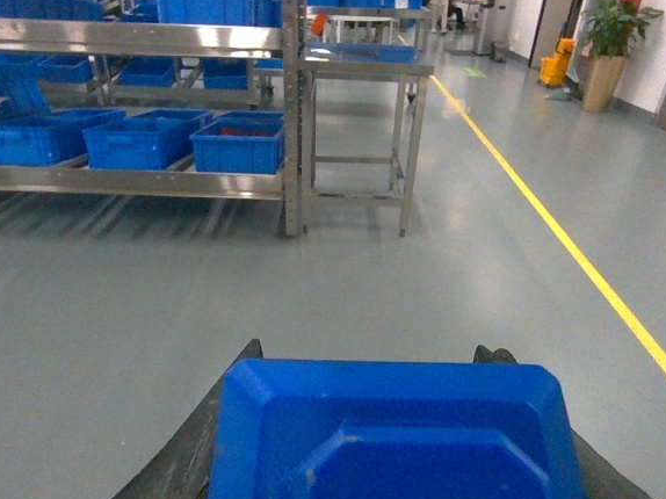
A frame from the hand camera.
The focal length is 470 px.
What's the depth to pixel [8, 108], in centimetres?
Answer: 234.0 cm.
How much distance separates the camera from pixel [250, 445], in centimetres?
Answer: 6.0 cm.
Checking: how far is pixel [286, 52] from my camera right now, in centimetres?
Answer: 181.0 cm.
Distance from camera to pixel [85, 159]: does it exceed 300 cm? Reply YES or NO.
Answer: NO.
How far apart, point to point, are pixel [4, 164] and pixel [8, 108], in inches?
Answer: 19.8 in.
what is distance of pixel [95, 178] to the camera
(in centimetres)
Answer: 196.0 cm.
